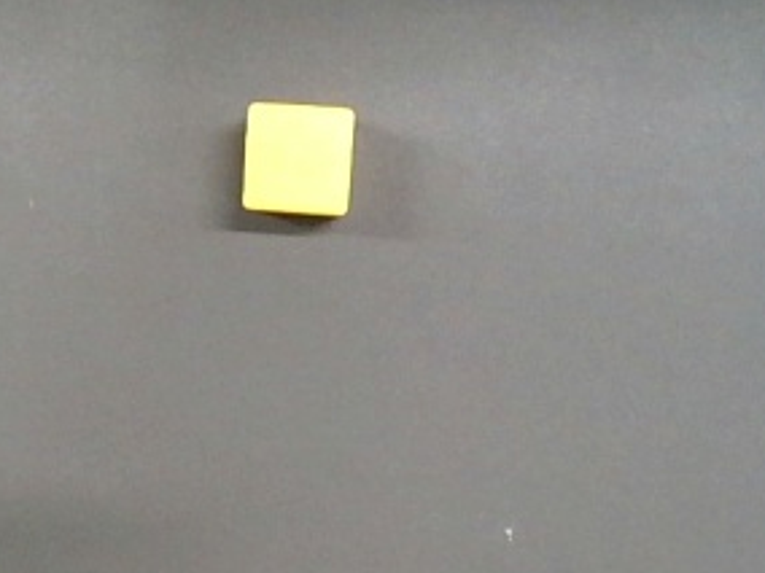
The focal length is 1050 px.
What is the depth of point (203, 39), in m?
0.533
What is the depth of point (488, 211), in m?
0.538
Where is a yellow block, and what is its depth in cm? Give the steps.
Pixel: (294, 141)
Opposite edges: (295, 212), (301, 105)
Span in the image = √((301 - 295)² + (212 - 105)²) = 107 px
Actual span ≈ 5.0 cm
Depth = focal length · actual span / span in the image = 1050 · 5.0 / 107 = 49.1 cm
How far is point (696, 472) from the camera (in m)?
0.552
